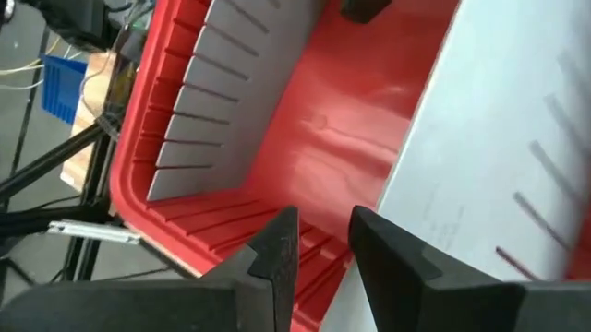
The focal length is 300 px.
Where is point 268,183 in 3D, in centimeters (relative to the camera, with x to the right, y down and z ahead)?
(-5.2, 2.7, 45.8)

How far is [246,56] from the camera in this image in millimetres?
357

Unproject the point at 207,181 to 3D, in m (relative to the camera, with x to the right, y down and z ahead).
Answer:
(-0.126, 0.020, 0.397)

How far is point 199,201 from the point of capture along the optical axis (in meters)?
0.381

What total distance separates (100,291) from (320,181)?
15.50 inches

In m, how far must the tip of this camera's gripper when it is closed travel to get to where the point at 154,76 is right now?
0.273

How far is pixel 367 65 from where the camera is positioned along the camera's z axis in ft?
1.320

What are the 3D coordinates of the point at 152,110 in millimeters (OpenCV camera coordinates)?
(-156, -58, 311)

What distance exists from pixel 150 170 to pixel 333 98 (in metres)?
0.250

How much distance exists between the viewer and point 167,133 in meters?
0.313

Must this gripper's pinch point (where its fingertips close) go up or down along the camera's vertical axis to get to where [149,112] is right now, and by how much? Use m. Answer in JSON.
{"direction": "up", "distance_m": 0.073}

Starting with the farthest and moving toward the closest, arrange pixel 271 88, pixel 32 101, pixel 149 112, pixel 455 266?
pixel 32 101 > pixel 271 88 > pixel 149 112 > pixel 455 266

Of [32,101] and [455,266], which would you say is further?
[32,101]

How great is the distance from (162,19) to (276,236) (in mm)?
294

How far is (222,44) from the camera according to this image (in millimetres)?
323

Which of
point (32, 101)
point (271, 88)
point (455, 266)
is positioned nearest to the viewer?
point (455, 266)

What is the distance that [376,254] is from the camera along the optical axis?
0.083 meters

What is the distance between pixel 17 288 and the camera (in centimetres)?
205.9

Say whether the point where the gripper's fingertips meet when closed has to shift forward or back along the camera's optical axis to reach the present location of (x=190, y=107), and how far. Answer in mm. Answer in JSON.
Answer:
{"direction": "forward", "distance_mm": 213}

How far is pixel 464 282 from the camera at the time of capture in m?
0.057

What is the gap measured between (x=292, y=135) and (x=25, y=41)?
8.698 feet

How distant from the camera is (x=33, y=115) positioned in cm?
201.6

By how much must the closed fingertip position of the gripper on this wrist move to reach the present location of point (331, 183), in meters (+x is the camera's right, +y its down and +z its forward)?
(0.030, 0.005, 0.310)

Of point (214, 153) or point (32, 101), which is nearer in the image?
point (214, 153)

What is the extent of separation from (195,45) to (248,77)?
87 mm

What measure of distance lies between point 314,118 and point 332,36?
0.387 feet

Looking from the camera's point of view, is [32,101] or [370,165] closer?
[370,165]
